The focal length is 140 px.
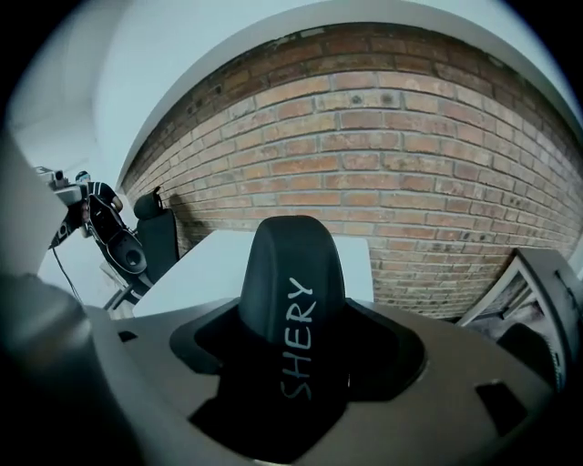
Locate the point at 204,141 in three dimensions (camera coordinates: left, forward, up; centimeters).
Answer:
(38.2, 47.6, 39.9)

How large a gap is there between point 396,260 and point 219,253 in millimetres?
768

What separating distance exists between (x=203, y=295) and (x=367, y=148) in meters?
0.69

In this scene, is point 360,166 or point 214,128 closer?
point 360,166

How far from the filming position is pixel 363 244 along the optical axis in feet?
1.54

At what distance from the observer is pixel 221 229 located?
762 mm

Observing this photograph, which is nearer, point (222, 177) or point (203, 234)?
point (222, 177)

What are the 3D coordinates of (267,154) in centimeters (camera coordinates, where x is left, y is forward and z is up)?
(8.7, 43.9, 27.5)

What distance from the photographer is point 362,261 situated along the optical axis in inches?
15.96

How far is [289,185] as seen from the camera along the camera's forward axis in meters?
0.48

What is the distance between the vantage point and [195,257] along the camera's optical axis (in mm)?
575

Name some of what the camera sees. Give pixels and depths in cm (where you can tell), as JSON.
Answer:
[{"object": "brick wall", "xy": [383, 154], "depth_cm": 32.5}, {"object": "black glasses case", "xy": [291, 274]}]

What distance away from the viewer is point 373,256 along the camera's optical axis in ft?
1.72

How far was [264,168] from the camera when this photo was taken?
0.47m

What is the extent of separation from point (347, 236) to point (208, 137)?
0.71m

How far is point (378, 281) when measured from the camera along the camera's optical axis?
1.933ft

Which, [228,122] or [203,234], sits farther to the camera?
[203,234]

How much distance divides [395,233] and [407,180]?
19.5cm
